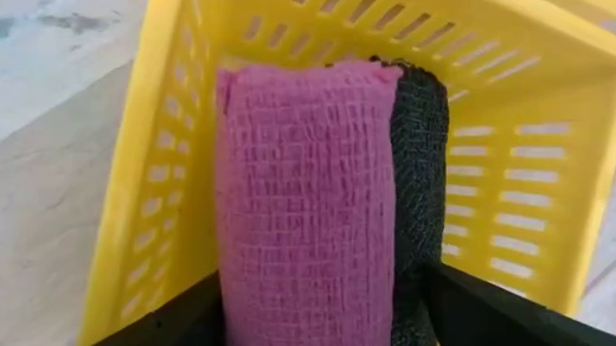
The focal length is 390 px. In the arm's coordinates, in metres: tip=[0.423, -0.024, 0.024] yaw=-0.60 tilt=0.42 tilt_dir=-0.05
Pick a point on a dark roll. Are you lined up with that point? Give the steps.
Dark roll: at (415, 289)
Where the gripper would land: (334, 276)
Gap right in the image: about 0.015 m
Gap up in the image: about -0.001 m
Image right, in the arm's axes = (cos(yaw), sin(yaw)) = (cos(-0.60), sin(-0.60)) = (0.825, -0.565)
Image up, in the arm's axes = (-sin(yaw), cos(yaw)) = (0.565, 0.825)
Move = gap right * image right + gap up * image up = 0.015 * (0.825, -0.565) + (-0.001) * (0.565, 0.825) = (0.012, -0.009) m
Goal = tip + move = (0.423, -0.024) + (0.012, -0.009) = (0.435, -0.033) m
Length of the move = sqrt(0.012^2 + (-0.009)^2) = 0.015 m
Lined up (within 0.02 m)? 0.015 < 0.02, so yes
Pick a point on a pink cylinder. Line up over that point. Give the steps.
Pink cylinder: at (302, 205)
Where the gripper would land: (334, 276)
Gap right in the image: about -0.022 m
Gap up in the image: about 0.025 m
Image right, in the arm's axes = (cos(yaw), sin(yaw)) = (cos(-0.60), sin(-0.60)) = (0.825, -0.565)
Image up, in the arm's axes = (-sin(yaw), cos(yaw)) = (0.565, 0.825)
Move = gap right * image right + gap up * image up = -0.022 * (0.825, -0.565) + 0.025 * (0.565, 0.825) = (-0.004, 0.033) m
Goal = tip + move = (0.423, -0.024) + (-0.004, 0.033) = (0.419, 0.009) m
Length of the move = sqrt((-0.004)^2 + 0.033^2) = 0.033 m
Lined up to begin with (within 0.02 m)? 0.033 >= 0.02, so no
